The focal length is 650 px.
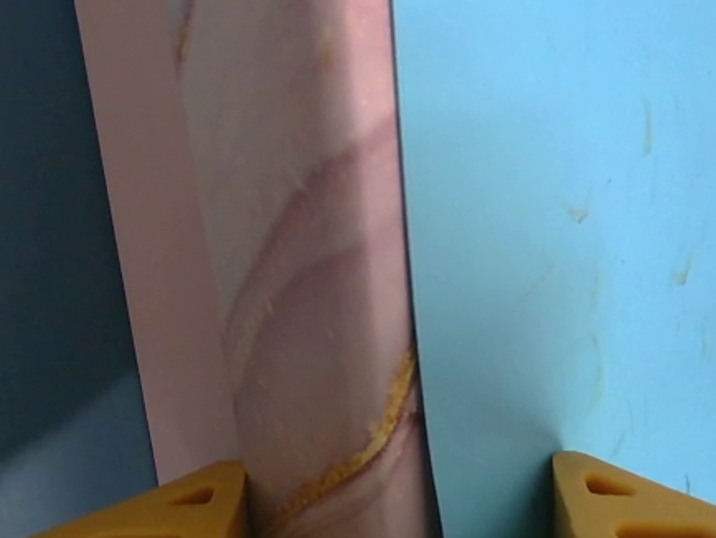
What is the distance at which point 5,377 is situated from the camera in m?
0.107

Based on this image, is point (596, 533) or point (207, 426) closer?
point (596, 533)

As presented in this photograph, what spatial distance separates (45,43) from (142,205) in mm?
33

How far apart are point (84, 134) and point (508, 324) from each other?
77 mm

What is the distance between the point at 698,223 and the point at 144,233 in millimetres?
90

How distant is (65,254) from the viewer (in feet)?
0.359

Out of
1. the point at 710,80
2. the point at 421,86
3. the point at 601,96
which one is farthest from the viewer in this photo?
the point at 710,80

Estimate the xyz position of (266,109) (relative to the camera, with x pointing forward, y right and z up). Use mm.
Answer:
(59, -8, 15)

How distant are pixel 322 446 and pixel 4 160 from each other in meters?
0.071

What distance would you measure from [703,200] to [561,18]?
52 mm

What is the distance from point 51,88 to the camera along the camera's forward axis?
0.341 feet

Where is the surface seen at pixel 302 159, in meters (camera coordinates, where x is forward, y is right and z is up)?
(0.058, -0.005, 0.010)

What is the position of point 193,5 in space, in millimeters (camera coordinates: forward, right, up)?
(62, -16, 26)

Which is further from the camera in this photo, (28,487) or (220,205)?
(28,487)

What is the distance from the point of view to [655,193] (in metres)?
0.095

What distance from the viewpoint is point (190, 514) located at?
78 mm

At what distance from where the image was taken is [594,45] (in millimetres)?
78

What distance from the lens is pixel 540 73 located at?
0.072 meters

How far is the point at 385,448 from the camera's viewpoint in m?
0.064

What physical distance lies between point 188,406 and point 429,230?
53 millimetres

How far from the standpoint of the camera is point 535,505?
8.5 centimetres

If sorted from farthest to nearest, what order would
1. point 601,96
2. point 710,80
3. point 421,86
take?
point 710,80
point 601,96
point 421,86

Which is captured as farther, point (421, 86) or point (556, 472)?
point (556, 472)
